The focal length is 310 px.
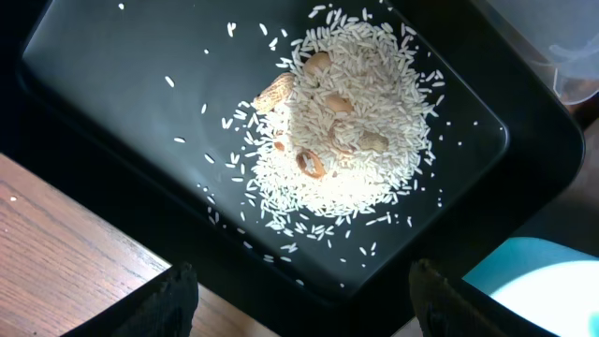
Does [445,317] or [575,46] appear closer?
[445,317]

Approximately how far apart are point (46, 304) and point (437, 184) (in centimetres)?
28.5

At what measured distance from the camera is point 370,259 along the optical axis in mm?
207

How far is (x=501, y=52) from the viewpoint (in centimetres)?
13.7

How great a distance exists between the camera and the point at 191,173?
7.35 inches

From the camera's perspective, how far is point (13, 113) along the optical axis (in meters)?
0.157

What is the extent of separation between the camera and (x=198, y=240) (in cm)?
18.3

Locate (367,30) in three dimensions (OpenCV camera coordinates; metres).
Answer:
(0.035, -0.074, 0.162)

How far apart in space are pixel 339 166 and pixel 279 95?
5.2 cm

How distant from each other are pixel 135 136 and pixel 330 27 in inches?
5.07

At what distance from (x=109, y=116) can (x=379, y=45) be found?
15.9cm

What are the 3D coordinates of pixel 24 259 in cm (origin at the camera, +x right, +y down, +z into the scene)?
(-18.9, 6.2, 20.6)

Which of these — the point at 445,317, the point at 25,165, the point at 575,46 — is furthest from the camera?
the point at 575,46

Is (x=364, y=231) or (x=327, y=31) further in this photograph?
(x=364, y=231)

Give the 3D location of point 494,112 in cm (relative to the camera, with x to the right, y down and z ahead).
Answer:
(11.3, -3.3, 17.7)

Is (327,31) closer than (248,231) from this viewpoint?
Yes

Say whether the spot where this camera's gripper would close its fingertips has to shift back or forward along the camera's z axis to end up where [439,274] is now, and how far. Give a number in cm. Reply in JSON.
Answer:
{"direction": "back", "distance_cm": 1.8}

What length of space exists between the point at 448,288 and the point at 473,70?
0.439ft

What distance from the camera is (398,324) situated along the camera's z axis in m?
0.178

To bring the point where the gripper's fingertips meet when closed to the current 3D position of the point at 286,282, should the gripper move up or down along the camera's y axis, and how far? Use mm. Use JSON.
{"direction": "down", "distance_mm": 44}

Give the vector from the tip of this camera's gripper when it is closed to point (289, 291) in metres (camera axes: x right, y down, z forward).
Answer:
(-0.007, 0.049, 0.110)

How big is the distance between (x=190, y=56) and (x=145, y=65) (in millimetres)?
26

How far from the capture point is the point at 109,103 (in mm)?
174

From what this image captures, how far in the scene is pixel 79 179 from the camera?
15.6 centimetres

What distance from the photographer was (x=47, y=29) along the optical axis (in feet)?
0.532

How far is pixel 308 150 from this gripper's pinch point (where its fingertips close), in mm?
90

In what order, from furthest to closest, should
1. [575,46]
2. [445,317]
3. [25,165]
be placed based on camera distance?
[575,46]
[25,165]
[445,317]
